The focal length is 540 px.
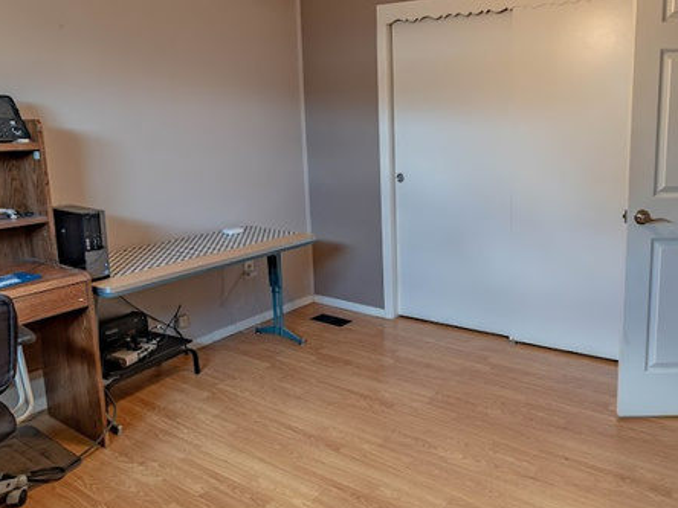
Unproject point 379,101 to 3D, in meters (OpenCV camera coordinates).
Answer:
(0.32, -1.05, 3.62)

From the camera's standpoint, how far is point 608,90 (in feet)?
8.73

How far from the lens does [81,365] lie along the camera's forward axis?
2645mm

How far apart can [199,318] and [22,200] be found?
4.05 ft

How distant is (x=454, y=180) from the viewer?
3454mm

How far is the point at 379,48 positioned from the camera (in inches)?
139

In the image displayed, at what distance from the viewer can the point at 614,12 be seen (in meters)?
2.57

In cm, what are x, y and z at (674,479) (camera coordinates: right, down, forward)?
(131, 87, 196)

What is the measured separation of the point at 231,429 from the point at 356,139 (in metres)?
2.06

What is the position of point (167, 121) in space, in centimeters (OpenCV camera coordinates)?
(-92, -78, 328)

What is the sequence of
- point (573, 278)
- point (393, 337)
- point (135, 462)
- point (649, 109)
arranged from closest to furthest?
1. point (649, 109)
2. point (135, 462)
3. point (573, 278)
4. point (393, 337)

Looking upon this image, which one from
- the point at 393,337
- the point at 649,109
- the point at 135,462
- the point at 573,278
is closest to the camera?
the point at 649,109

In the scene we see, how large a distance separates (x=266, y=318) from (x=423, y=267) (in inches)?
45.5

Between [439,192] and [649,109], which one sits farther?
[439,192]

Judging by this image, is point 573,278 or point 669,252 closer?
point 669,252

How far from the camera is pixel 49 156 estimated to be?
2913mm

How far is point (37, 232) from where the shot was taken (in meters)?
2.77

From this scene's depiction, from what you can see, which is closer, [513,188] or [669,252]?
[669,252]

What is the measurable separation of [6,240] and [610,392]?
9.77 ft

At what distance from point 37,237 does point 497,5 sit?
2.66m

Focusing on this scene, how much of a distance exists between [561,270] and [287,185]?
79.3 inches

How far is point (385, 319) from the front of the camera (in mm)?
3927

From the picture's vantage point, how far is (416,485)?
214cm
